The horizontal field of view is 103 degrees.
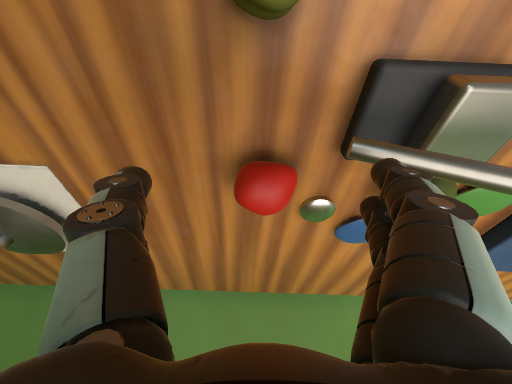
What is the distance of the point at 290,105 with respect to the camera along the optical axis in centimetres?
26.3

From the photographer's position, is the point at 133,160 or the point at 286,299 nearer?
the point at 133,160

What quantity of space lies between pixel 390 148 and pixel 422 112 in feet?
0.337

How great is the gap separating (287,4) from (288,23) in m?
0.056

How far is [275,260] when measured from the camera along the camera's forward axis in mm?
549

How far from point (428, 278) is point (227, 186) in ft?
1.082

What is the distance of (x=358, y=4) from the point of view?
0.641 ft

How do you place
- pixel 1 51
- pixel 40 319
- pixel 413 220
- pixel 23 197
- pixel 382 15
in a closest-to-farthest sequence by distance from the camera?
1. pixel 413 220
2. pixel 382 15
3. pixel 1 51
4. pixel 23 197
5. pixel 40 319

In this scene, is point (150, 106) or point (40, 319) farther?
point (40, 319)

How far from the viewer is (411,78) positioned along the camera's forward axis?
212 millimetres

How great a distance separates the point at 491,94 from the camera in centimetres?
18.8

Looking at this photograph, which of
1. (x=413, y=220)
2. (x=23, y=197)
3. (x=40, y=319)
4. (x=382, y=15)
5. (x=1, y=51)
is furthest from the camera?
(x=40, y=319)

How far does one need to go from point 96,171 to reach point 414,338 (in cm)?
43.3

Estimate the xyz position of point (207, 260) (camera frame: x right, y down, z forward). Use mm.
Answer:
(-132, 187, 557)

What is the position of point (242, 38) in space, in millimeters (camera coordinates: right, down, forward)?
(-14, -162, 215)

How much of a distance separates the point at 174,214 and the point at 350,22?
404 millimetres

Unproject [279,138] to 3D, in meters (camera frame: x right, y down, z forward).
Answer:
(0.034, -0.078, 0.296)

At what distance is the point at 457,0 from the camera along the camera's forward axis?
19.2 cm

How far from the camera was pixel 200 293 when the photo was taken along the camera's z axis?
75.8cm

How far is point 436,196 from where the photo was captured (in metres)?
0.088

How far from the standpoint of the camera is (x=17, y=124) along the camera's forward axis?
0.288 metres

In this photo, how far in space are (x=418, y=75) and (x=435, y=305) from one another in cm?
25.6

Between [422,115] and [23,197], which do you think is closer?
[422,115]
